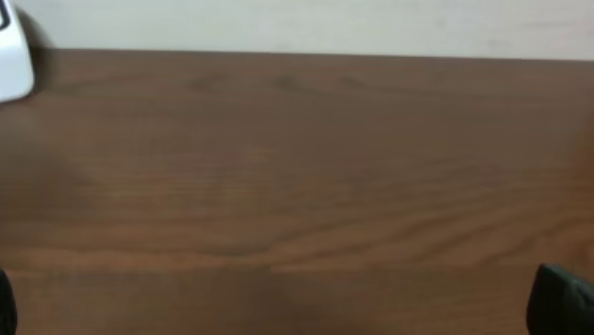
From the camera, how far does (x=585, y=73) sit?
64.6cm

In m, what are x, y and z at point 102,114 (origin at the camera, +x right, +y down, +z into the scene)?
(-0.179, -0.049, 0.457)

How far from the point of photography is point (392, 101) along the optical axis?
53.2cm

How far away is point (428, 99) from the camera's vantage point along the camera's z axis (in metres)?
0.543

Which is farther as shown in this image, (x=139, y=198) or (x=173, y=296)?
(x=139, y=198)

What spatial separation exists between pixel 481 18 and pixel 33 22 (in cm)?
53.0

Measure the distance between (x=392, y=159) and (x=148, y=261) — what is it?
222 millimetres

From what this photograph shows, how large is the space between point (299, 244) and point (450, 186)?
146 mm

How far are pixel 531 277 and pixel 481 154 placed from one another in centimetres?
14.6

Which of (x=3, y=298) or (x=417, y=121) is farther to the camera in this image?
(x=417, y=121)

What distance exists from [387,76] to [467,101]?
92mm

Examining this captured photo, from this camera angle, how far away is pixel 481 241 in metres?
0.366

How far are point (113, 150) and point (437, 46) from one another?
42.0cm

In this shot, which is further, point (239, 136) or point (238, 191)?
point (239, 136)

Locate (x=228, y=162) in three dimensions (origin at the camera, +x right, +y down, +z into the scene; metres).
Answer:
(-0.056, -0.004, 0.415)

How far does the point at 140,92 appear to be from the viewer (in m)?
0.498

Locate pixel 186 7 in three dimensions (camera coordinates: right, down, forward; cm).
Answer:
(-12.6, -18.3, 56.3)

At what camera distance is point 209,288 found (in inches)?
12.10

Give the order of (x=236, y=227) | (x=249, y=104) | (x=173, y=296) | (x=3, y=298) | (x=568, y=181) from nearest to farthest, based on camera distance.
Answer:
(x=3, y=298), (x=173, y=296), (x=236, y=227), (x=568, y=181), (x=249, y=104)

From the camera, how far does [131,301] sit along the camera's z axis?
29.4 cm

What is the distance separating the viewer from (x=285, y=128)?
1.540ft

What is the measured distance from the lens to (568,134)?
50.9 centimetres

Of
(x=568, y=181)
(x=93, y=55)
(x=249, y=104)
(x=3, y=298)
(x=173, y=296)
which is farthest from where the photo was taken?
(x=93, y=55)
